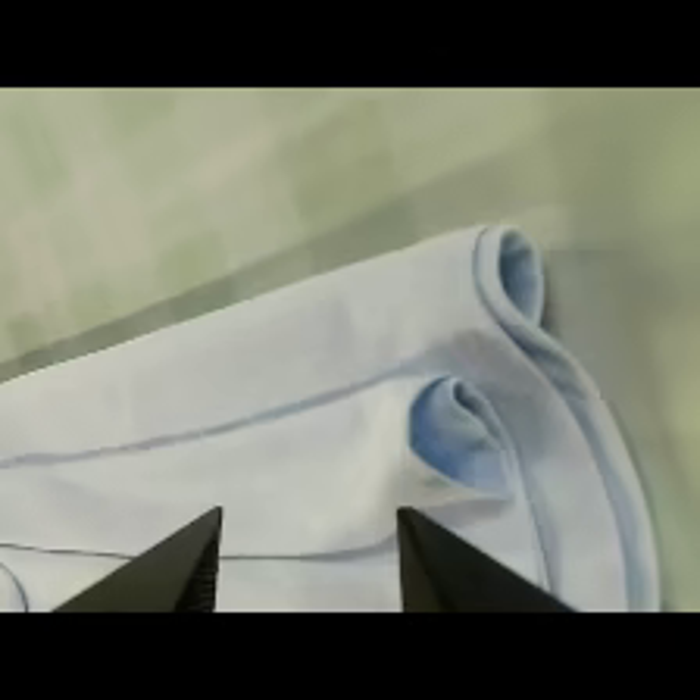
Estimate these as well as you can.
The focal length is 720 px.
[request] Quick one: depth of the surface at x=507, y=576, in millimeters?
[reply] Somewhere near 149 millimeters.
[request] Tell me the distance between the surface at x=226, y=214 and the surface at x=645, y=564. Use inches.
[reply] I'd say 6.5 inches.
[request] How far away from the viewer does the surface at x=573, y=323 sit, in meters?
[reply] That's 0.172 meters.
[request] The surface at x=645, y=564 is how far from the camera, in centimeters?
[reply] Its depth is about 17.8 centimeters.
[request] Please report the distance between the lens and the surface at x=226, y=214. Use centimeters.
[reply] Its depth is about 24.4 centimeters.
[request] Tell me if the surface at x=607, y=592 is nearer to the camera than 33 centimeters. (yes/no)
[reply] Yes
